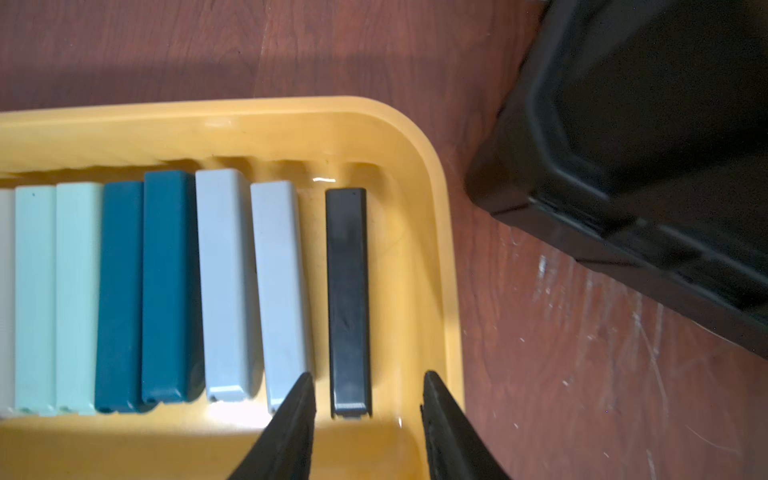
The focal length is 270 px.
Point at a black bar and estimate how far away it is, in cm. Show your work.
Location: (345, 231)
Endpoints: (328, 303), (368, 302)
Apparent size = √((368 - 328)² + (303 - 302)²) = 40 px
Physical size ≈ 2.7 cm
Distance = focal length · physical size / apparent size = 270 · 2.7 / 40 = 18.2 cm
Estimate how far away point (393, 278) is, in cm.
20.7
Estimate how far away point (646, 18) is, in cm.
6.5
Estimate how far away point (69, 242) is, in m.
0.171
